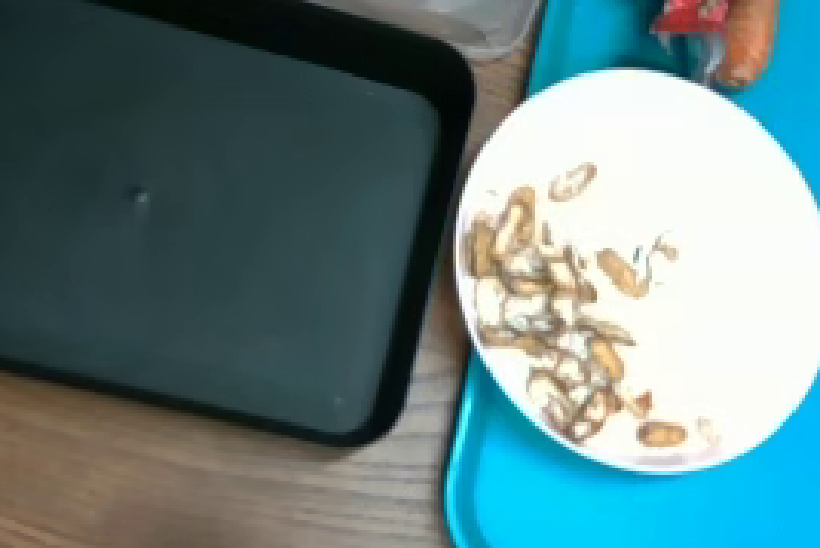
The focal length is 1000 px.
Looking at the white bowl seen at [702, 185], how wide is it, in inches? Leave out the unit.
7.3
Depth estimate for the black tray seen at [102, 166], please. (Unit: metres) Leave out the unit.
0.441
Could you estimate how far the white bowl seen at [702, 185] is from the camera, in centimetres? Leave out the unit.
47.6
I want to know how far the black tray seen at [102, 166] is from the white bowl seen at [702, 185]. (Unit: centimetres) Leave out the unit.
27.6
